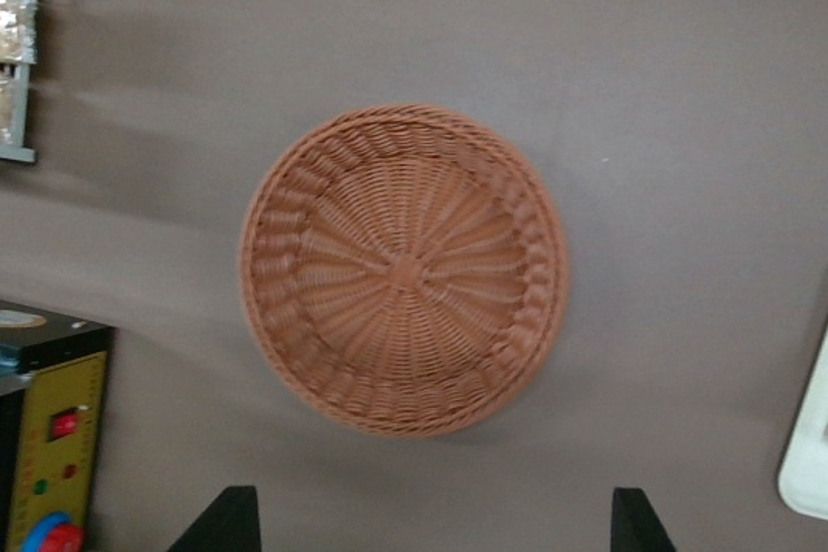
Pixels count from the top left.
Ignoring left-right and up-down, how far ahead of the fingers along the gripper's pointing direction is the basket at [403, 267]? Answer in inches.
about 16.3 inches
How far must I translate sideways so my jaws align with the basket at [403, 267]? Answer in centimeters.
6.2 centimeters to the left
